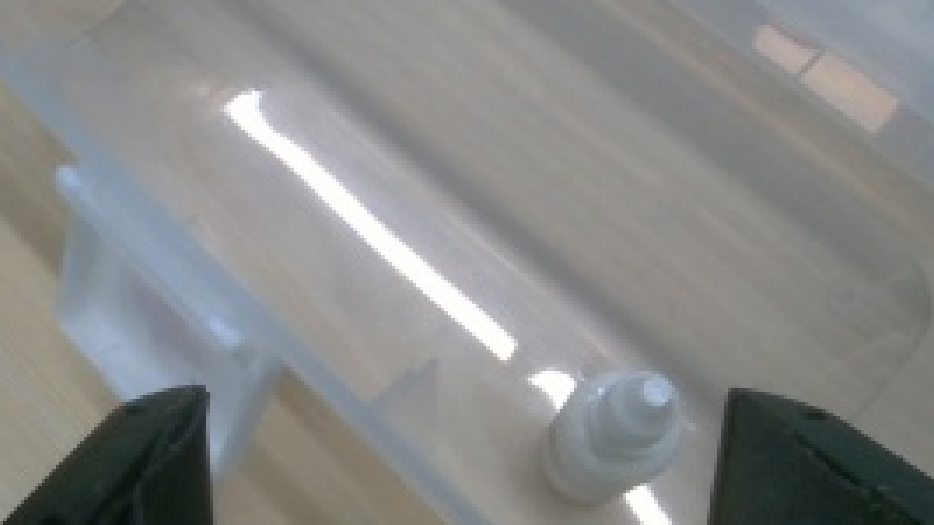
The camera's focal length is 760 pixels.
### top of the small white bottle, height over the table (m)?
0.086

